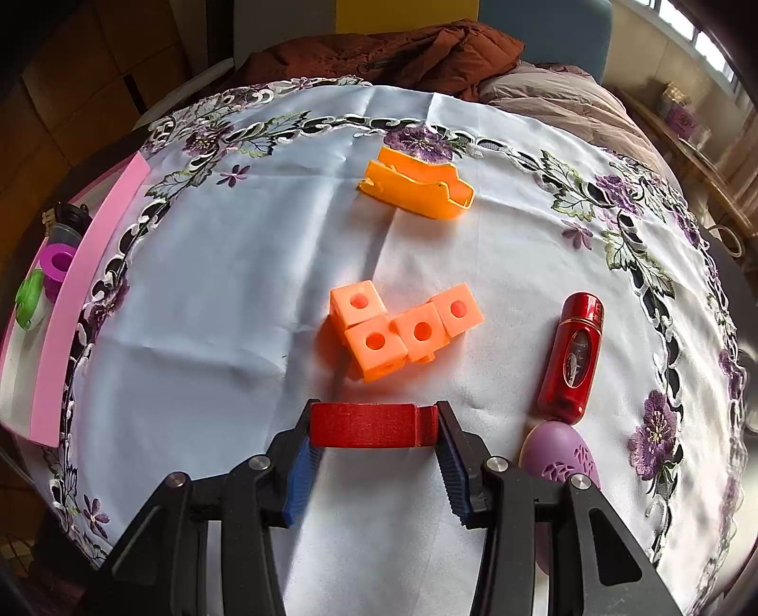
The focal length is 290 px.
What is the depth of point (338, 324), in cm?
12.9
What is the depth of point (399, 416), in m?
0.097
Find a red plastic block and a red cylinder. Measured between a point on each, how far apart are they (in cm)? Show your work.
Red plastic block: at (338, 424), depth: about 9.6 cm
Red cylinder: at (567, 384), depth: about 10.9 cm
Difference across the image: about 9.9 cm
Depth difference = 10.9 - 9.6 = 1.3 cm
Straight-line distance = sqrt(difference across the image^2 + depth difference^2) = sqrt(9.9^2 + 1.3^2) = 10.0 cm
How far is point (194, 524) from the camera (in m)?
0.056
